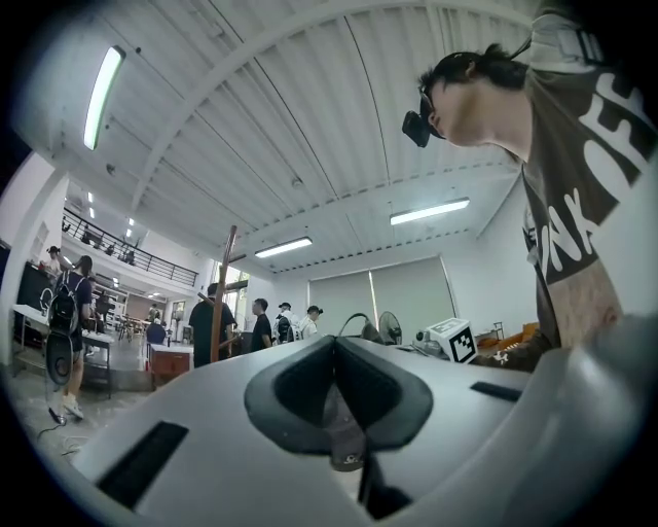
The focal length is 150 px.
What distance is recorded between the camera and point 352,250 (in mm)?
3678

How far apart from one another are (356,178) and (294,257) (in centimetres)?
250.8

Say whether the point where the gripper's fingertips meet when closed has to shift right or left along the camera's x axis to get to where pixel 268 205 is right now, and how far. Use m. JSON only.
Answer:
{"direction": "left", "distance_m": 0.917}

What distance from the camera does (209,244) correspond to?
2.831 meters

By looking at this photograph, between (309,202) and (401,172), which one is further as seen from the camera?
(309,202)

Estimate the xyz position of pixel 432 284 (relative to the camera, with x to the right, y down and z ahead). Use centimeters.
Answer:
(233.3, 51.2, 318.7)

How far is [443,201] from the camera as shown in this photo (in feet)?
7.024

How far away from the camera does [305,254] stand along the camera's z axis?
370.2 centimetres

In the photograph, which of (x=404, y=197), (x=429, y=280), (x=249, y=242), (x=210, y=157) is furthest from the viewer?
(x=429, y=280)

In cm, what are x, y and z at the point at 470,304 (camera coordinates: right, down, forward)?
(301.7, 90.5, 263.3)

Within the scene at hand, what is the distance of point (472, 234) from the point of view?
2962 millimetres

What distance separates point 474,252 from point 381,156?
126.67 inches

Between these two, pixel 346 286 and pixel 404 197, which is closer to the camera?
pixel 404 197

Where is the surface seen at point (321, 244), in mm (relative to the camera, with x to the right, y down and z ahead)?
(-205, -385, 3301)

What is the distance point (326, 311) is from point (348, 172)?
3.250 m

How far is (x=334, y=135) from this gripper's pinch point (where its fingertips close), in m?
1.771

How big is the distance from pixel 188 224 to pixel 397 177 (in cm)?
351.8

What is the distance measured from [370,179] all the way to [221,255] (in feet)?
11.057

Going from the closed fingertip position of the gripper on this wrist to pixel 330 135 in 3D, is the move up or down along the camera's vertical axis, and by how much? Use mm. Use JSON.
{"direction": "up", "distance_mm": 1316}

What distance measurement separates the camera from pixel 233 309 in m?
5.104

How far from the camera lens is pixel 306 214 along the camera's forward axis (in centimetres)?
229.6

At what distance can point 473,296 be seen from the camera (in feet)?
8.662

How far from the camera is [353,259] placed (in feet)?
12.897

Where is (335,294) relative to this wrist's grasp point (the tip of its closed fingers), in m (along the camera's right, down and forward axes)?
(0.117, 0.792, 3.862)

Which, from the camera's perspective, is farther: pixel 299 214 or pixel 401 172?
pixel 299 214

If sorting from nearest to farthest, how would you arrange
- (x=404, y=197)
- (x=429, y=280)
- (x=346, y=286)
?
(x=404, y=197), (x=429, y=280), (x=346, y=286)

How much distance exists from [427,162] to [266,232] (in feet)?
8.597
